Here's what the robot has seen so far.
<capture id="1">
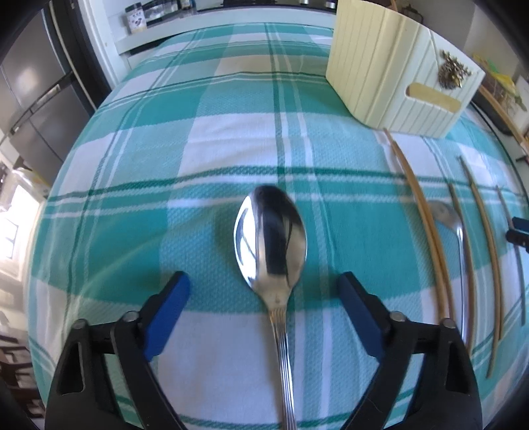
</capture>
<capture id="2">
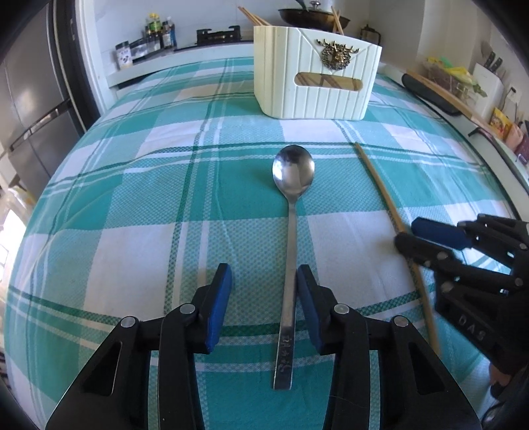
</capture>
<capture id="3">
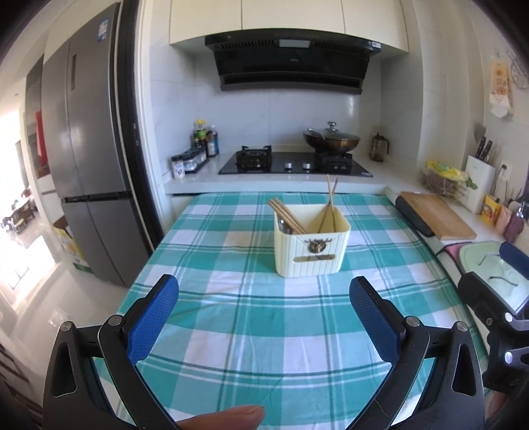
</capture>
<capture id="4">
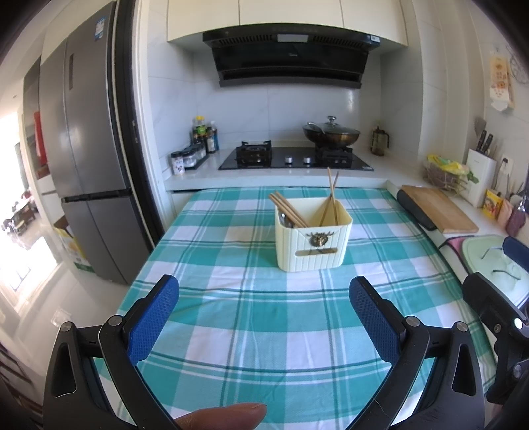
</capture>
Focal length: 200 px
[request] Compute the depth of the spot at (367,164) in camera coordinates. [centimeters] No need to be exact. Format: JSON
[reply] {"result_cm": 93}
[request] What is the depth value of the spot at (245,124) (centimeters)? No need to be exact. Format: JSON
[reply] {"result_cm": 124}
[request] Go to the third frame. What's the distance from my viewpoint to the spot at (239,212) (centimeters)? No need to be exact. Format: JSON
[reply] {"result_cm": 73}
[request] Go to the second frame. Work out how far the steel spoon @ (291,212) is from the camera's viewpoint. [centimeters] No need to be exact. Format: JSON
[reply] {"result_cm": 15}
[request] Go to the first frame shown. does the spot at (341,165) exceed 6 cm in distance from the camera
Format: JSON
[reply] {"result": true}
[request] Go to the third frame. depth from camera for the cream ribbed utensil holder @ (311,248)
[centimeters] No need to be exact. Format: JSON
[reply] {"result_cm": 41}
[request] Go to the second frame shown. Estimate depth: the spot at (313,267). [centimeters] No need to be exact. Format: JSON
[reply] {"result_cm": 13}
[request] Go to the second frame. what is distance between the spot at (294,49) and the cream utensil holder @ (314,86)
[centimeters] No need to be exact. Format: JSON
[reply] {"result_cm": 6}
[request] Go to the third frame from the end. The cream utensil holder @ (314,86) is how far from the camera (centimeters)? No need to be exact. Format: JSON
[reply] {"result_cm": 20}
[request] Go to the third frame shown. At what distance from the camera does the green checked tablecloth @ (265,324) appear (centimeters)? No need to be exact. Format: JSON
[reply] {"result_cm": 36}
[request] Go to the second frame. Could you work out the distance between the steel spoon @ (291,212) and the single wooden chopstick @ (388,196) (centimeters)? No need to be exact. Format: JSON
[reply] {"result_cm": 10}
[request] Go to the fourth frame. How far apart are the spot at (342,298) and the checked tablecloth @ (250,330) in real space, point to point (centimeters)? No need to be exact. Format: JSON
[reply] {"result_cm": 20}
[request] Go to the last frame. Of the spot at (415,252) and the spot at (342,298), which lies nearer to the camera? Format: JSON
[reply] {"result": "spot at (342,298)"}
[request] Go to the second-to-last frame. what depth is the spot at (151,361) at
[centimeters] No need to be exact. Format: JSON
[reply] {"result_cm": 27}
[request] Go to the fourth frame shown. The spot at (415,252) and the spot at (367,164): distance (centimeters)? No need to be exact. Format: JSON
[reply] {"result_cm": 61}
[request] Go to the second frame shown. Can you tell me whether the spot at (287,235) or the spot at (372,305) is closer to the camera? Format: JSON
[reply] {"result": "spot at (372,305)"}
